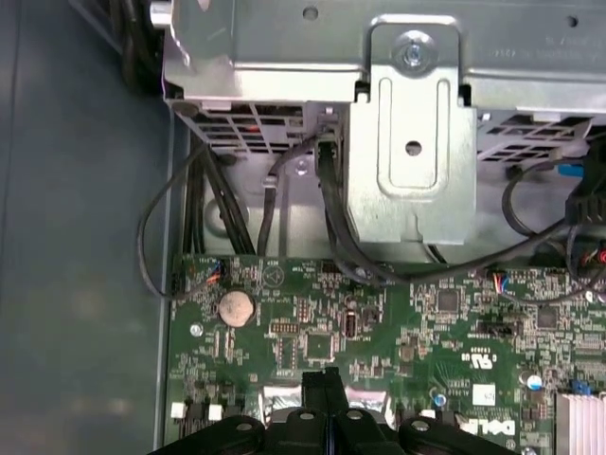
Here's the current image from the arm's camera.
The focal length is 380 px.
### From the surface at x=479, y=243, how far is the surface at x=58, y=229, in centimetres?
22.1

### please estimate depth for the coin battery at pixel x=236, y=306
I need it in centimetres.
21.5

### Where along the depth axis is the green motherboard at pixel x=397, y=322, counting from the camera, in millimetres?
219

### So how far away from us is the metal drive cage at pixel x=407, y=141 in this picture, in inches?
5.5

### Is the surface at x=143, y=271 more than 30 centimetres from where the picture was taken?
nope

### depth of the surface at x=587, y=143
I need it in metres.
0.179

